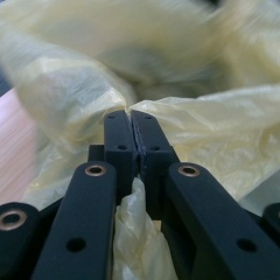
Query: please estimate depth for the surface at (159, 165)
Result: 3.4 in
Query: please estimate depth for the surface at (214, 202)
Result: 2.5 in
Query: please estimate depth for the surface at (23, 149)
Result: 17.6 in
